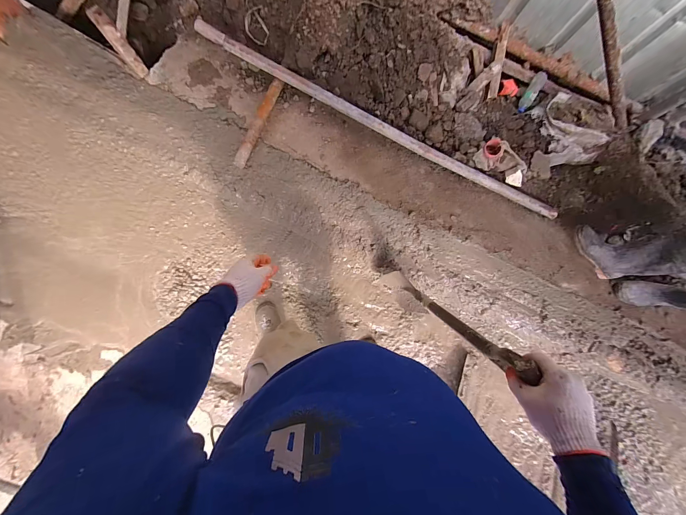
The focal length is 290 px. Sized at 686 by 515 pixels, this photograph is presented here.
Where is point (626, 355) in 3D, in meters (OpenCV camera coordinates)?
(1.278, 0.443, 1.313)

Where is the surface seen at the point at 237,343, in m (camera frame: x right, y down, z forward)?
(-0.459, 0.374, 1.269)

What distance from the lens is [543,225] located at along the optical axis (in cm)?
138.4

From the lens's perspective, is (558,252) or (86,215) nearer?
(86,215)

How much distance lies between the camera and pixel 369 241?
1303 mm

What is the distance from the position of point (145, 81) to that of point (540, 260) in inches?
77.94

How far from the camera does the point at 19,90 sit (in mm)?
1263

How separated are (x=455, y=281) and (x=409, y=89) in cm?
88.8

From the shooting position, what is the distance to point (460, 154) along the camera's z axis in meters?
1.34

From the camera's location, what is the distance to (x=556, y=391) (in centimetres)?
42.2

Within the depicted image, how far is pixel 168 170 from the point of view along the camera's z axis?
50.99 inches

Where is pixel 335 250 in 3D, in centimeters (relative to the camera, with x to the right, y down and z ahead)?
(-3.5, -3.3, 138.0)

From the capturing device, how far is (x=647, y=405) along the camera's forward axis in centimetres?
136.1

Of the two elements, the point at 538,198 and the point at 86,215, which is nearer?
the point at 86,215

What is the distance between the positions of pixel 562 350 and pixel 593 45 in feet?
4.30

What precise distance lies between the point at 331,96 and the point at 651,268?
1.46 metres

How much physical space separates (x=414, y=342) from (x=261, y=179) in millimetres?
1033

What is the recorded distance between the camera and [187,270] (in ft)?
4.19

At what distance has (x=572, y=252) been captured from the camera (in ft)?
4.35

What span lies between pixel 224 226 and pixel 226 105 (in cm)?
55.5
